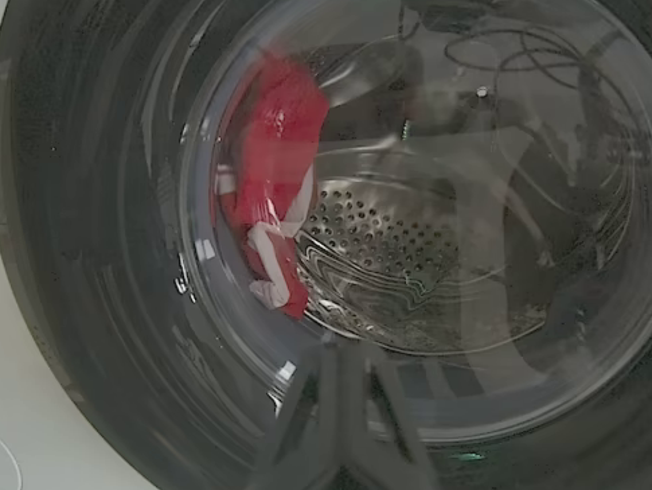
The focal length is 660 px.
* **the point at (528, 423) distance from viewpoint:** 0.393 m
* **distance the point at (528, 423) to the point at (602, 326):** 0.073 m
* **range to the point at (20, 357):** 0.462 m
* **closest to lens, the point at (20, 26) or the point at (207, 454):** the point at (20, 26)
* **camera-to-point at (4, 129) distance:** 0.337 m
